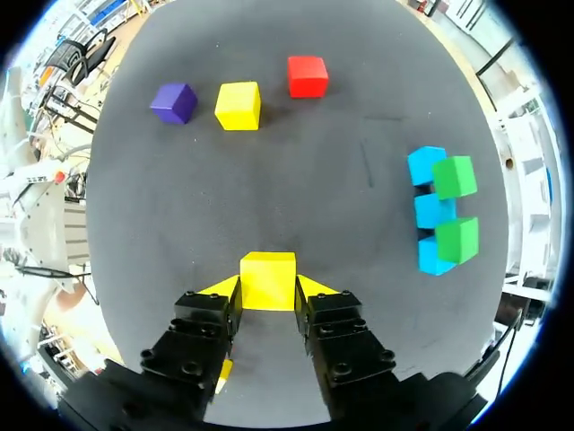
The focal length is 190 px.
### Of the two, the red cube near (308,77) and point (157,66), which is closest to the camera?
the red cube near (308,77)

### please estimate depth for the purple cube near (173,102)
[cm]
12.6 centimeters

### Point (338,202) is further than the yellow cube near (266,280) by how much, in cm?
4.3 centimeters

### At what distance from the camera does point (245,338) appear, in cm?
14.0 centimeters

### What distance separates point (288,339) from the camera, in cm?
13.9 centimeters

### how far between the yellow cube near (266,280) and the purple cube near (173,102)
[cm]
15.6 centimeters

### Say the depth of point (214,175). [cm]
15.0 centimeters

